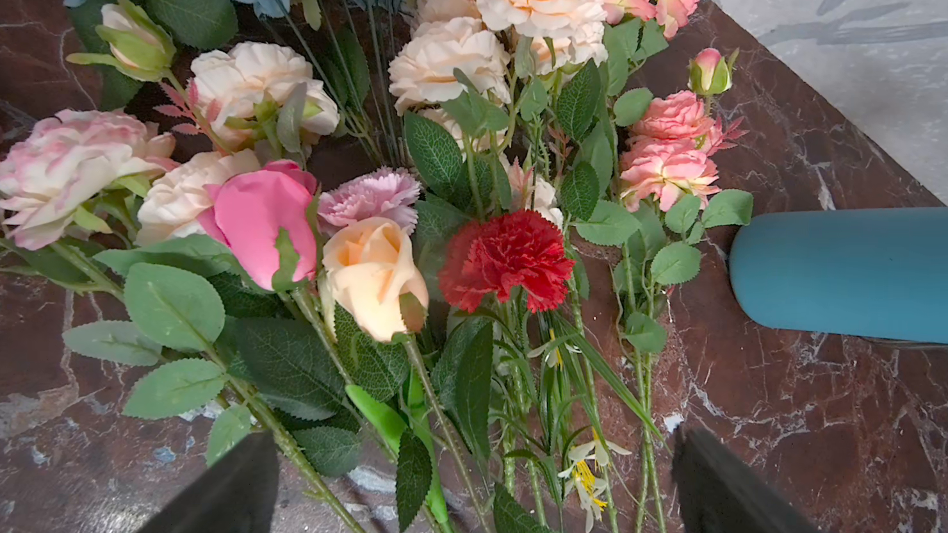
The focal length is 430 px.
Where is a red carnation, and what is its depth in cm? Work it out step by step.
Location: (506, 253)
Edges: (446, 260), (574, 261)
Size in the image = sqrt((574 - 446)^2 + (261 - 260)^2) = 128 px
True size ≈ 6.9 cm
Distance from the camera = focal length * true size / size in the image = 430 * 6.9 / 128 = 23.2 cm
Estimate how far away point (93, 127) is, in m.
0.20
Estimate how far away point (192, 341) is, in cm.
21.4
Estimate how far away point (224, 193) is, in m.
0.19
